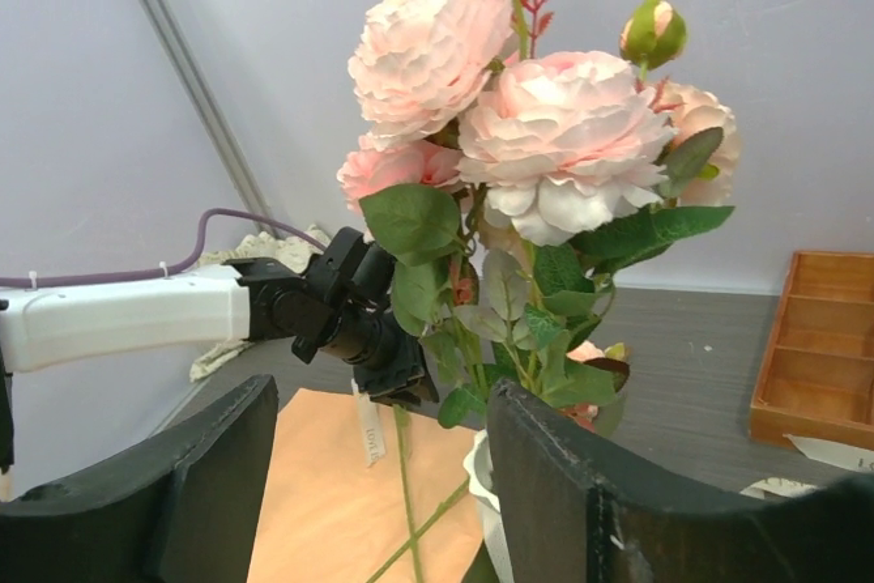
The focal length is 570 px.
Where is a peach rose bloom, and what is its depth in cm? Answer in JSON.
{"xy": [431, 39], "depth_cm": 18.6}
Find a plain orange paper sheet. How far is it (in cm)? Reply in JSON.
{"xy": [332, 526], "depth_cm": 62.9}
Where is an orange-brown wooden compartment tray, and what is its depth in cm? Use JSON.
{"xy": [851, 391], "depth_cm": 54.7}
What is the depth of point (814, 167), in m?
0.602
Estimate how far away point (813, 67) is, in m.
0.548
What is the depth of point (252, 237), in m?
1.061
